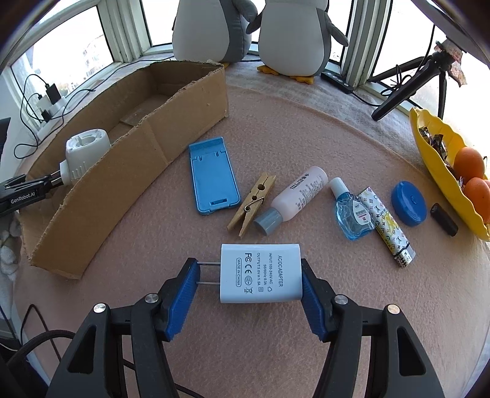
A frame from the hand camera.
check: width of the blue cap at [269, 220] < 30 mm? Return a boolean.
true
Which one is less deep in the scene, the clothespin or the white AC adapter at [256, 272]?
white AC adapter
What's the range from the camera to the cardboard box (millimetres)? Just the number.
119
Where along the depth axis is the blue cap at [269, 220], counting from the camera (millimetres)? Just the number.
132
How far is the blue cap at [269, 220] from the white AC adapter at [256, 272] (millimetres)? Just the number.
44
